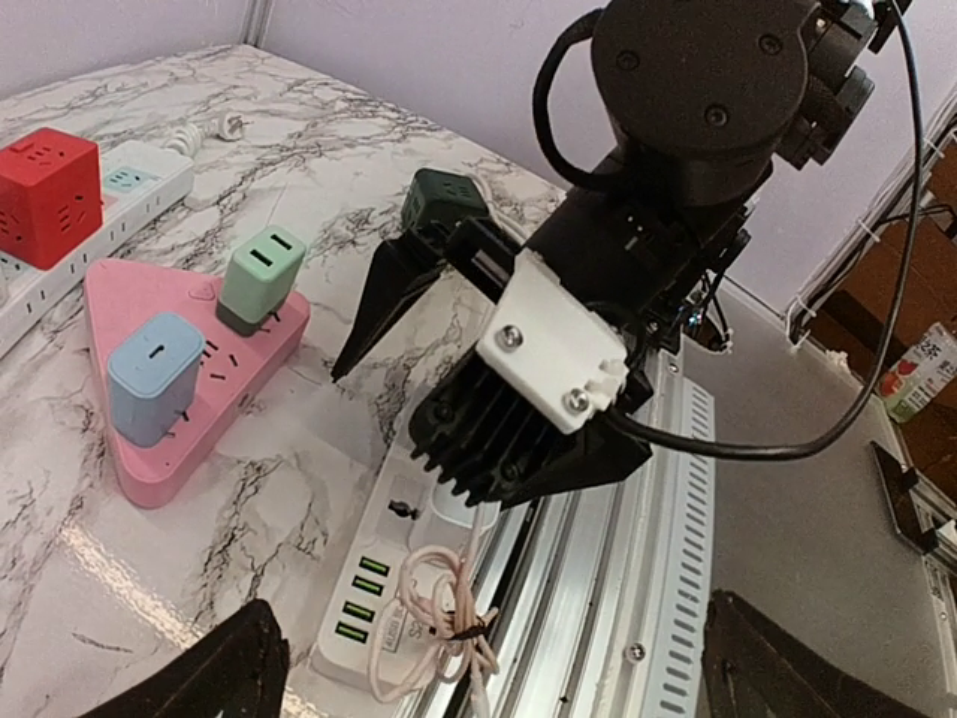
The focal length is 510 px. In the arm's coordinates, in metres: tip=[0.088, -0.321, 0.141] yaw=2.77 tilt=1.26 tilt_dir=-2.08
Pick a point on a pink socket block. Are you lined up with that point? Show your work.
Pink socket block: at (127, 292)
Going straight down, the gripper lands at: (381, 698)
Gap right in the image ≈ -0.167 m
Gap up in the image ≈ 0.155 m
Image right, in the arm's axes = (cos(yaw), sin(yaw)) = (cos(2.77), sin(2.77)) = (-0.932, 0.363)
Image up, in the arm's axes = (-sin(yaw), cos(yaw)) = (-0.363, -0.932)
Move = gap right × image right + gap up × image up = -0.167 × (-0.932, 0.363) + 0.155 × (-0.363, -0.932) = (0.099, -0.205) m
New position = tip + move = (0.088, -0.321) + (0.099, -0.205) = (0.187, -0.526) m
Distance to move = √(0.099² + (-0.205)²) = 0.228 m
Lined up (within 0.02 m)? 0.228 ≥ 0.02, so no
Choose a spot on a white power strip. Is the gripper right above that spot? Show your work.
White power strip: at (147, 178)
Going straight down, the gripper lands at: (381, 698)
Gap right in the image ≈ -0.235 m
Gap up in the image ≈ 0.290 m
Image right, in the arm's axes = (cos(yaw), sin(yaw)) = (cos(2.77), sin(2.77)) = (-0.932, 0.363)
Image up, in the arm's axes = (-sin(yaw), cos(yaw)) = (-0.363, -0.932)
Move = gap right × image right + gap up × image up = -0.235 × (-0.932, 0.363) + 0.290 × (-0.363, -0.932) = (0.114, -0.356) m
New position = tip + move = (0.088, -0.321) + (0.114, -0.356) = (0.202, -0.677) m
Distance to move = √(0.114² + (-0.356)²) = 0.374 m
Lined up (within 0.02 m)? 0.374 ≥ 0.02, so no
